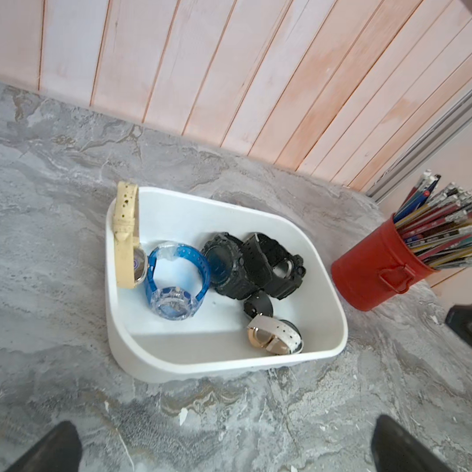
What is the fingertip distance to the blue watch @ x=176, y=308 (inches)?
Distance is 7in.
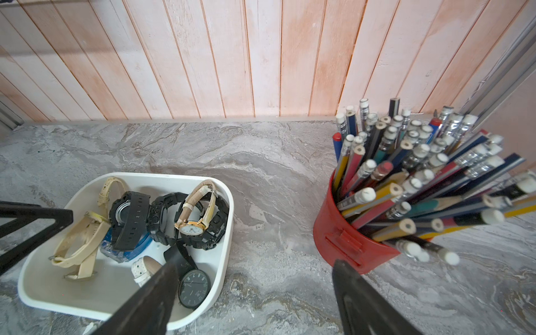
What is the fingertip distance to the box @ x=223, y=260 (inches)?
Distance is 5in.
